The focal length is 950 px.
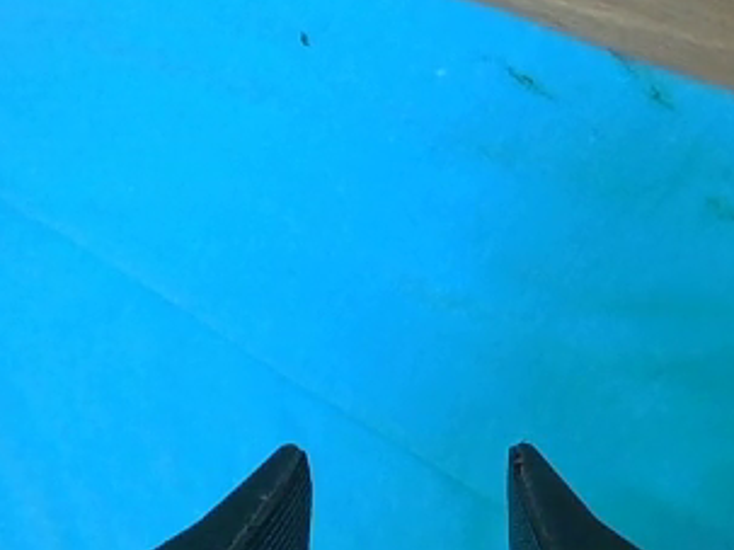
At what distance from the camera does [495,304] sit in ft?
0.731

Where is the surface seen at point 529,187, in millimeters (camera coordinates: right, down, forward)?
(38, -20, 219)

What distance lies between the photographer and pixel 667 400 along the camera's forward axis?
0.670 ft

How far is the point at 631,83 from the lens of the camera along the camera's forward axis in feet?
0.689

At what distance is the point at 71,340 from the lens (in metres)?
0.284

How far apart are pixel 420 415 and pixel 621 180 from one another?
74mm

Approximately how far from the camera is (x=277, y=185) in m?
0.251

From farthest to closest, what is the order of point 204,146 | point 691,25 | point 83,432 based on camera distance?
point 83,432 > point 204,146 > point 691,25

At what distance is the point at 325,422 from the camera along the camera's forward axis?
0.802 feet

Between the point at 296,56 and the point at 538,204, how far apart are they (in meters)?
0.076

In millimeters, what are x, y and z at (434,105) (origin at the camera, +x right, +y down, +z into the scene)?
(17, -40, 231)

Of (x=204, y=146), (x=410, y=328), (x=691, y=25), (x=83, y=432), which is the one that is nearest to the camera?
(x=691, y=25)

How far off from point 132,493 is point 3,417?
0.173 ft

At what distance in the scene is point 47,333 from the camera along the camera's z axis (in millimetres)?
288

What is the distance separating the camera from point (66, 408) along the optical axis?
28.5 centimetres

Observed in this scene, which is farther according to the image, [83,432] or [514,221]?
[83,432]

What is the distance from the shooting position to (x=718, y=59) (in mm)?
202

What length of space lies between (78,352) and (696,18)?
0.624ft

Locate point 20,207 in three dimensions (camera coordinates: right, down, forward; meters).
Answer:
(-0.102, -0.020, 0.292)

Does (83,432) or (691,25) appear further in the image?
(83,432)

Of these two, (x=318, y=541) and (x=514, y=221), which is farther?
(x=318, y=541)

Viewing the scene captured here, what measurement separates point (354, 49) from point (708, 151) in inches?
3.57
